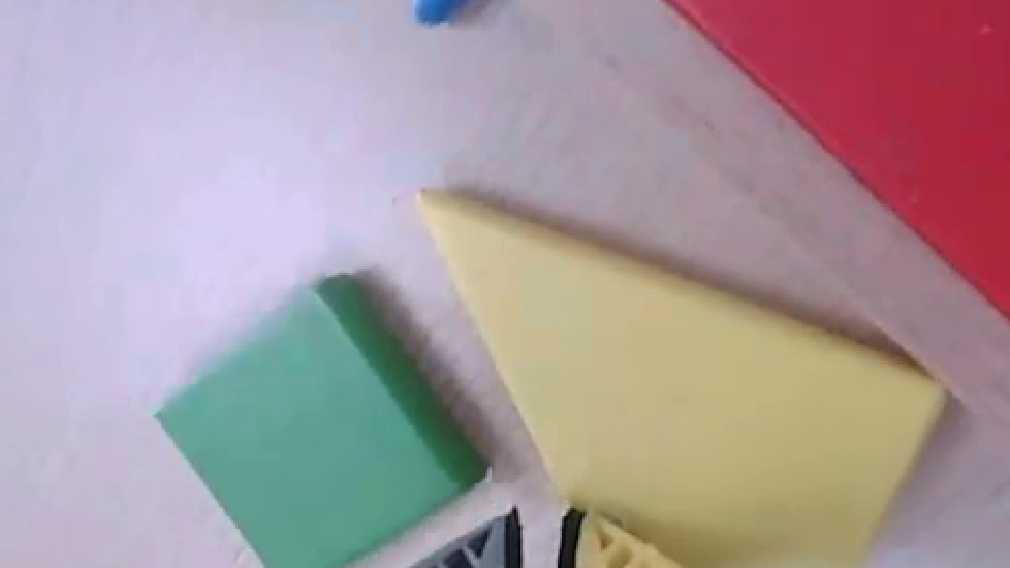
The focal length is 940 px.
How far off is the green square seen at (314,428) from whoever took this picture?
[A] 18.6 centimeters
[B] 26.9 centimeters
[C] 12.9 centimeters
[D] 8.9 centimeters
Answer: C
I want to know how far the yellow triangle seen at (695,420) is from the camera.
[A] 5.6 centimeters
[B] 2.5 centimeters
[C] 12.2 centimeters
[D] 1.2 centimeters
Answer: C
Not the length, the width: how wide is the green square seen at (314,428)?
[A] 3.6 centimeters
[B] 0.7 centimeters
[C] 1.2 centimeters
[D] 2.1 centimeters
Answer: A
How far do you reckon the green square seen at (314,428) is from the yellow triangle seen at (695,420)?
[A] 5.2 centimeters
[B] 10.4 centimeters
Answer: A
